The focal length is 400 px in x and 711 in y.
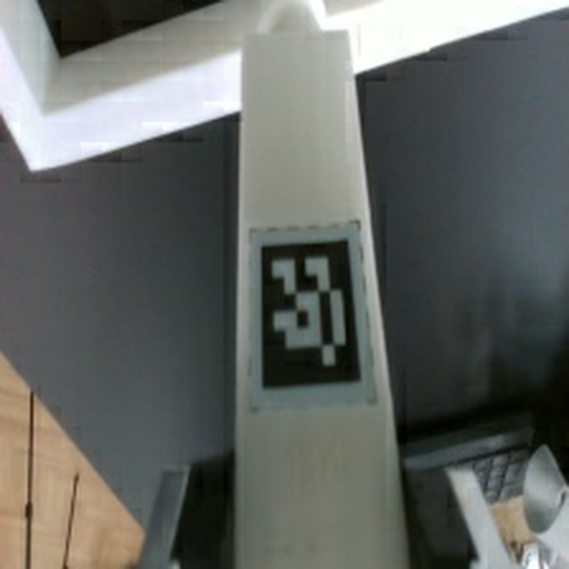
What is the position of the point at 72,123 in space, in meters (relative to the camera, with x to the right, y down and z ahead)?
(-0.115, -0.047, 0.214)

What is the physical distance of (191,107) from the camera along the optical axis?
0.21m

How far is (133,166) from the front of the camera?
0.27 meters

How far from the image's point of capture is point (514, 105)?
0.26 metres

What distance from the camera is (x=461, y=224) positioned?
1.010 ft

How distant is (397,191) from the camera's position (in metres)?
0.29

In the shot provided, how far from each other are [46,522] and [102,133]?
264.9 centimetres

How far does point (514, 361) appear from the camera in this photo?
0.40 metres

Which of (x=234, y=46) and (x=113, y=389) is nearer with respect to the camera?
(x=234, y=46)

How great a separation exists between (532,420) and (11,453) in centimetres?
234.4

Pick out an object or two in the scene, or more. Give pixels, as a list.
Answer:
- leg block (311, 306)

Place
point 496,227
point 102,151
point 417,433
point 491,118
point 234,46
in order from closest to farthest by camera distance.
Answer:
point 234,46 < point 102,151 < point 491,118 < point 496,227 < point 417,433

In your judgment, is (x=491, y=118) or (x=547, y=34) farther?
(x=491, y=118)

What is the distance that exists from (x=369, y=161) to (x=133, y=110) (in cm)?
15.1

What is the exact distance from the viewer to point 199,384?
39.4cm

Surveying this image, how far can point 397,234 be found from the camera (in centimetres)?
31.0

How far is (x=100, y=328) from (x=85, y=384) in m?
0.06

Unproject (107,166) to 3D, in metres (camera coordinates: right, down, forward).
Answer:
(-0.120, -0.043, 0.269)
